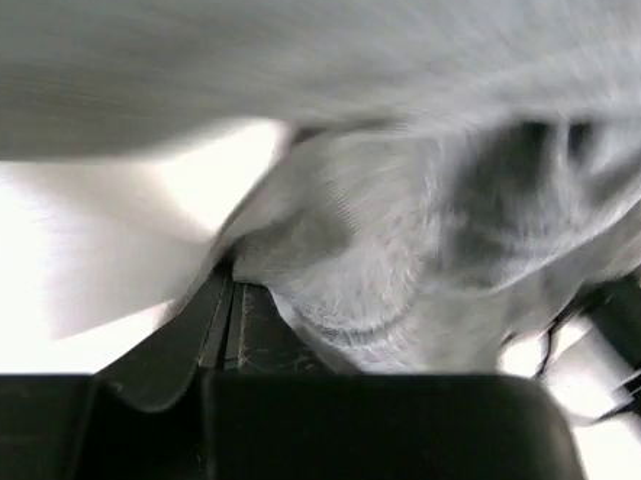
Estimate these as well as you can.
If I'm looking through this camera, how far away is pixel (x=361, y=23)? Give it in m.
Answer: Roughly 0.110 m from the viewpoint.
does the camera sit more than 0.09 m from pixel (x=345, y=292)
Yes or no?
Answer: Yes
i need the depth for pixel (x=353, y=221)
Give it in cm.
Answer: 15.9 cm, roughly.
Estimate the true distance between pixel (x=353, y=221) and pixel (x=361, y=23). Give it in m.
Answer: Close to 0.061 m.
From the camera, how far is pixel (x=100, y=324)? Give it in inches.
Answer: It's roughly 5.5 in from the lens.
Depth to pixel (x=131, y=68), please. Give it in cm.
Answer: That's 9.3 cm.
